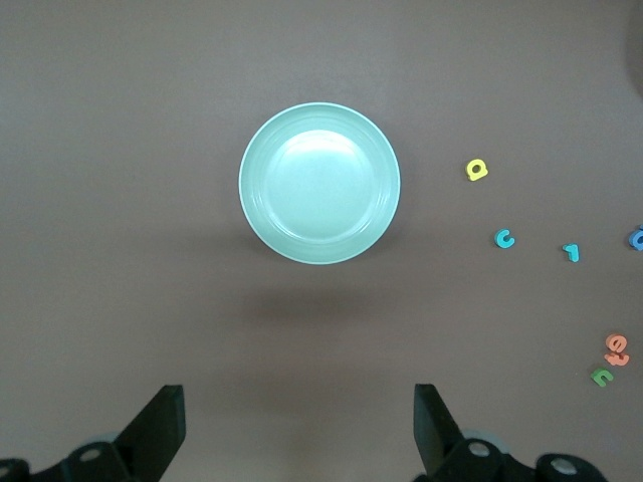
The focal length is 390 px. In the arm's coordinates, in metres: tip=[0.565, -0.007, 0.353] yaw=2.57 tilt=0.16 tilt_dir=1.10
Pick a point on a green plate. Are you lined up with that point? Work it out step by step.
Green plate: at (319, 171)
Spot straight below the gripper: (312, 228)
Offset right in the picture: about 0.013 m
Offset up in the picture: about 0.072 m
Picture right, in the arm's axes = (cos(yaw), sin(yaw)) = (cos(2.57), sin(2.57)) = (-0.841, 0.541)
Picture up, in the arm's axes = (-sin(yaw), cos(yaw)) = (-0.541, -0.841)
Move = offset right * picture right + offset up * picture up = 0.013 * (-0.841, 0.541) + 0.072 * (-0.541, -0.841) = (-0.050, -0.054) m
Goal = tip + move = (0.565, -0.007) + (-0.050, -0.054) = (0.515, -0.061) m
Distance to move = sqrt((-0.050)^2 + (-0.054)^2) = 0.074 m
Lined up (within 0.02 m)? 0.074 >= 0.02, so no
